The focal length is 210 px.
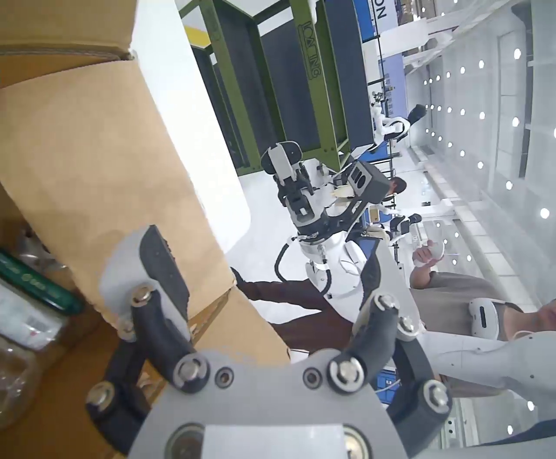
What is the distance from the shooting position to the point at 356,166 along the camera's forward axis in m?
0.298

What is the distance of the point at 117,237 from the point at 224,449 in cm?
16.9

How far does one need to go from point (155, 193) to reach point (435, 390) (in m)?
0.208

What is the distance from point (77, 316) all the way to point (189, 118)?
370 millimetres

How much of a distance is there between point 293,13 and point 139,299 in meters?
0.878

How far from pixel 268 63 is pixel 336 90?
43.0 cm

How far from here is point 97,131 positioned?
0.143 metres

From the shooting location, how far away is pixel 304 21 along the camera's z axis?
0.594 m

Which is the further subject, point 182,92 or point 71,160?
point 182,92

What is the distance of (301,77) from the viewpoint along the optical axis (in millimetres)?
1037

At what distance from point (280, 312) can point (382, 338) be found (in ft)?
6.252

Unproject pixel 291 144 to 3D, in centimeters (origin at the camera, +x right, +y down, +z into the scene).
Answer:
(3.0, -12.4, 29.4)

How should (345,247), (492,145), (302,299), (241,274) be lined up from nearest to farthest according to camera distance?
(345,247) < (302,299) < (241,274) < (492,145)

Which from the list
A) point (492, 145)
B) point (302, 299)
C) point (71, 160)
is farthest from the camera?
point (492, 145)

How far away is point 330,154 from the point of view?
749 mm

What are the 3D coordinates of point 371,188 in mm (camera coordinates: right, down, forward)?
(129, -55, 263)

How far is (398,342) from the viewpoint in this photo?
0.076 meters

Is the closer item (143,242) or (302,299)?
(143,242)

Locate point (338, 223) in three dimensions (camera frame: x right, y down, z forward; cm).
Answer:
(10.9, -1.4, 33.2)

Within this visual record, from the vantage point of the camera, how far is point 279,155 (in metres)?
0.280

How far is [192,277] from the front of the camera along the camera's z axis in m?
0.202

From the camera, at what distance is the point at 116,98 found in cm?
14.7
